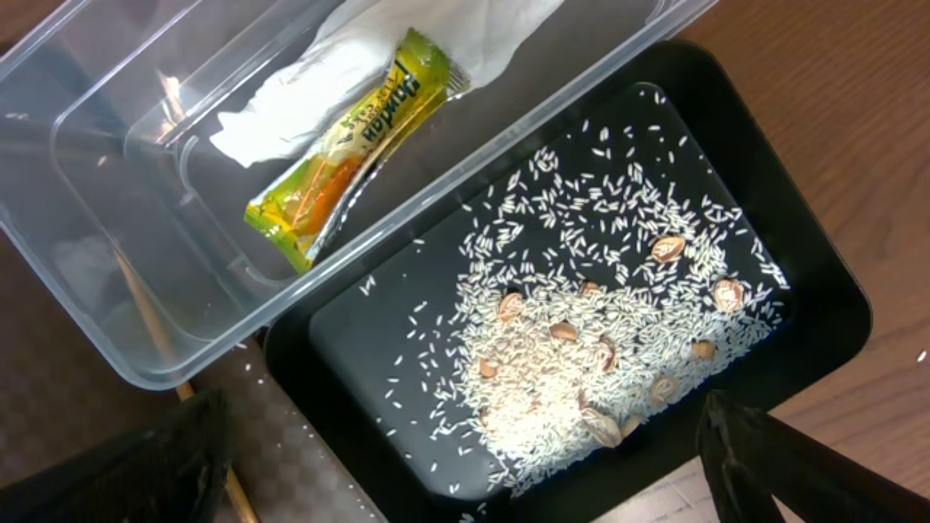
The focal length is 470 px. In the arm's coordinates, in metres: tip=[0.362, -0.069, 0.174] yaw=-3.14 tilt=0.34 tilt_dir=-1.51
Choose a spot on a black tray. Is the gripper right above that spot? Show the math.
Black tray: at (769, 204)
Spot straight below the gripper: (468, 292)
Error right in the image ≈ 0.159 m
Error up in the image ≈ 0.052 m
Image right, in the arm's axes = (cos(yaw), sin(yaw)) = (cos(-3.14), sin(-3.14)) = (-1.000, -0.002)
Image up, in the arm's axes = (-sin(yaw), cos(yaw)) = (0.002, -1.000)
Move = error right × image right + error up × image up = 0.159 × (-1.000, -0.002) + 0.052 × (0.002, -1.000) = (-0.159, -0.052) m
New position = tip + move = (0.362, -0.069) + (-0.159, -0.052) = (0.203, -0.121) m
Length of the move = √((-0.159)² + (-0.052)²) = 0.167 m
Lined up (within 0.02 m)? 0.167 ≥ 0.02, so no
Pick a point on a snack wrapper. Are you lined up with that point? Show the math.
Snack wrapper: at (349, 146)
Spot straight below the gripper: (468, 292)
Error right in the image ≈ -0.061 m
Error up in the image ≈ 0.079 m
Image right, in the arm's axes = (cos(yaw), sin(yaw)) = (cos(-3.14), sin(-3.14)) = (-1.000, -0.002)
Image up, in the arm's axes = (-sin(yaw), cos(yaw)) = (0.002, -1.000)
Move = error right × image right + error up × image up = -0.061 × (-1.000, -0.002) + 0.079 × (0.002, -1.000) = (0.061, -0.079) m
New position = tip + move = (0.362, -0.069) + (0.061, -0.079) = (0.423, -0.148) m
Length of the move = √(0.061² + (-0.079)²) = 0.100 m
Lined up (within 0.02 m)? 0.100 ≥ 0.02, so no
